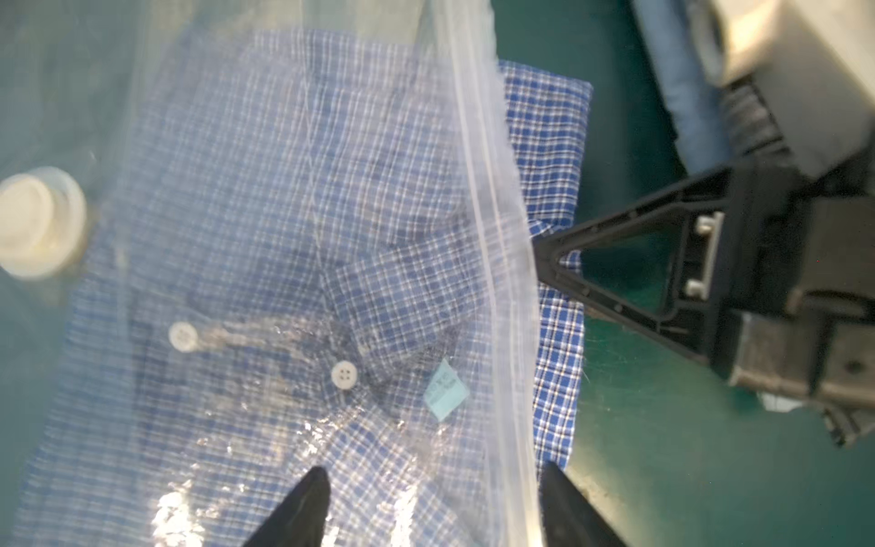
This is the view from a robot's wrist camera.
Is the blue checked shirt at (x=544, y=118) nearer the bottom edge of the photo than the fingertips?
no
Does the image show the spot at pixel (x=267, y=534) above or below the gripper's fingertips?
below
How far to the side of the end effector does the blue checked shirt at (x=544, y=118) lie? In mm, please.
61 mm right
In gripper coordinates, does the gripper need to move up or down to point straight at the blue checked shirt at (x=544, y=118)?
up
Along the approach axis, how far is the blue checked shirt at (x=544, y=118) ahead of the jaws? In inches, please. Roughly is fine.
5 in
